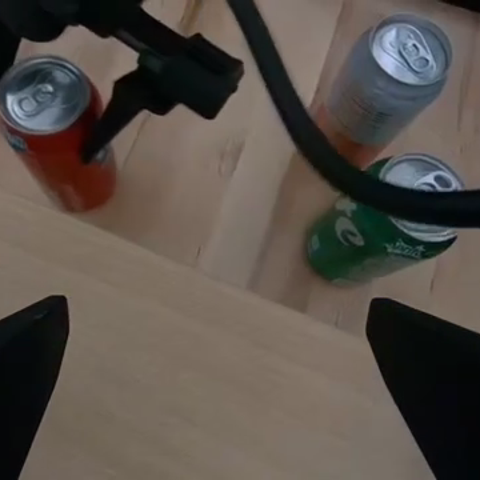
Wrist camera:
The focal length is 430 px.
What would you say the width of the red can located at (48, 95) is? Answer: About 2.0 in, judging by the image.
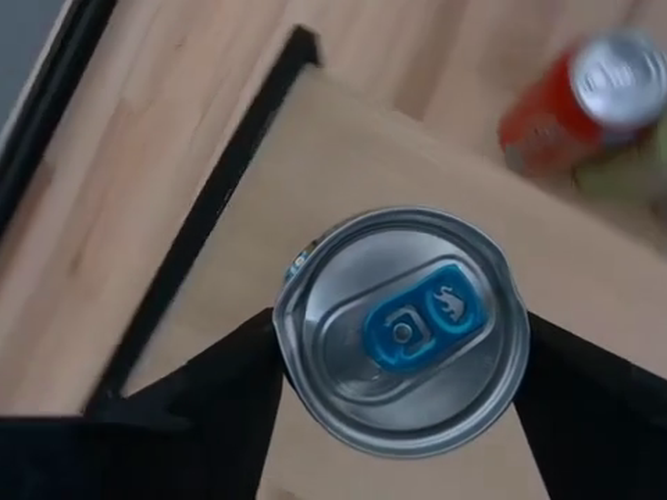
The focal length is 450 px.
What would you say the width of the canned beverage located at (400, 320) is? Answer: About 1.9 in, judging by the image.
